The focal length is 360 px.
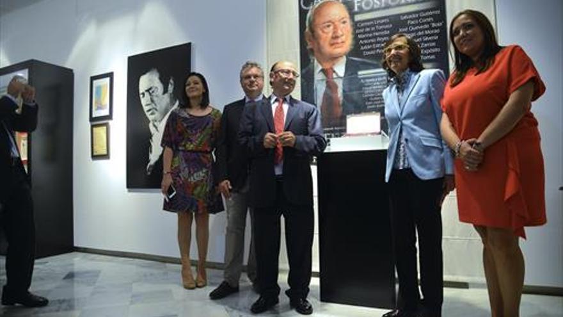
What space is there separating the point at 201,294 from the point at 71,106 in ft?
10.2

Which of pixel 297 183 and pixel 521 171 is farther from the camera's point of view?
pixel 297 183

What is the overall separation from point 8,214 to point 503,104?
2.79 metres

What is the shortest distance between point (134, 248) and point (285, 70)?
2.76 m

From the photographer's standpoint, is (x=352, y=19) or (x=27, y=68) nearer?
(x=352, y=19)

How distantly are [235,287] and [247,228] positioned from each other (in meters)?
0.72

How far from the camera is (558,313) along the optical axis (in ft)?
6.64

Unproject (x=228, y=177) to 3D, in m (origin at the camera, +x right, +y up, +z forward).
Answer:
(-0.36, -0.13, 2.45)

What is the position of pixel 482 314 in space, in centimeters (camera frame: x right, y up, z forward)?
(113, -88, 204)

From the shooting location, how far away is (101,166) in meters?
4.14

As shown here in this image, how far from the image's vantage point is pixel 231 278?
2.50 m

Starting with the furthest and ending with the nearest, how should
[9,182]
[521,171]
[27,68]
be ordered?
[27,68], [9,182], [521,171]

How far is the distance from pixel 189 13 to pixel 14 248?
2548mm

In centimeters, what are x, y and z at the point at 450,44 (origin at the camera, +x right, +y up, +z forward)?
(121, 82, 261)

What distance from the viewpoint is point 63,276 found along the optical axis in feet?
10.3

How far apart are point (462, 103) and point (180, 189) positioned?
193cm

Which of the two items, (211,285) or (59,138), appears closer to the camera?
(211,285)

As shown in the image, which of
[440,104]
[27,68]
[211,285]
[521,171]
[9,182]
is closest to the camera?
[521,171]

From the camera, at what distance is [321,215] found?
2.13 m

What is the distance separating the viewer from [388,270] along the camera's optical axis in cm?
201

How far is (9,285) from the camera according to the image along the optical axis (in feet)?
7.46

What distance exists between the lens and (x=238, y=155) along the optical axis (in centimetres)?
243

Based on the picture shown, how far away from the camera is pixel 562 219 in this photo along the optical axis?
92.3 inches
